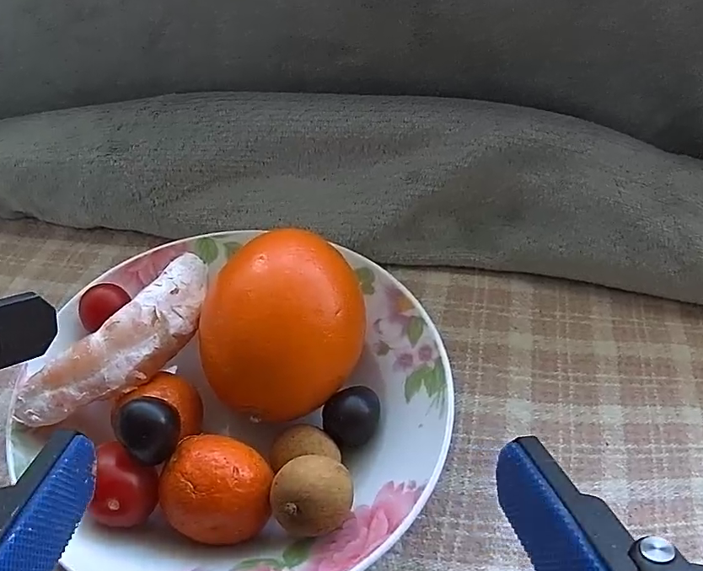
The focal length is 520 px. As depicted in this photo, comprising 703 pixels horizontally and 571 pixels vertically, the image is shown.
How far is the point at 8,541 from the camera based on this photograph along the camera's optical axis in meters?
0.064

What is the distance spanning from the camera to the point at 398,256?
278 mm

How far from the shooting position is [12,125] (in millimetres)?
286

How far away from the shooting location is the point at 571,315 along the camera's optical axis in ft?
0.847

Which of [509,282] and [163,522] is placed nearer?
[163,522]

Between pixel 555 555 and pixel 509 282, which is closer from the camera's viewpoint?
pixel 555 555

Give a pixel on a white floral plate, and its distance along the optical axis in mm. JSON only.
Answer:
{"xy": [407, 486], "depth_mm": 165}

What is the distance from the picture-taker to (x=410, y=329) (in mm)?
213

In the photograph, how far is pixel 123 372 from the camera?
0.575ft

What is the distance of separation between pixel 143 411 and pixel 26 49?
0.889 feet

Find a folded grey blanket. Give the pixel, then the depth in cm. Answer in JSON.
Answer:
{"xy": [332, 167], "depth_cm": 27.4}

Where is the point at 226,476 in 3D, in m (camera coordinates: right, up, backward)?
(-0.039, -0.060, -0.153)

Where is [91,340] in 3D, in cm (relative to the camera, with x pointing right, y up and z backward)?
(-9.5, -2.0, -17.2)

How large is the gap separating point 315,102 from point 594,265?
0.567 ft

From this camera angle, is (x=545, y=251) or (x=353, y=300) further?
(x=545, y=251)

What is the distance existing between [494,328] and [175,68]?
230mm

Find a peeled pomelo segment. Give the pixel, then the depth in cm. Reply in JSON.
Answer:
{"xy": [115, 352], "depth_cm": 17.5}

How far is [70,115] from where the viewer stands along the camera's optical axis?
0.282 metres

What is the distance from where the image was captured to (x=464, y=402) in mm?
224

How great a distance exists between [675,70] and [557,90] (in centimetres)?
7.2
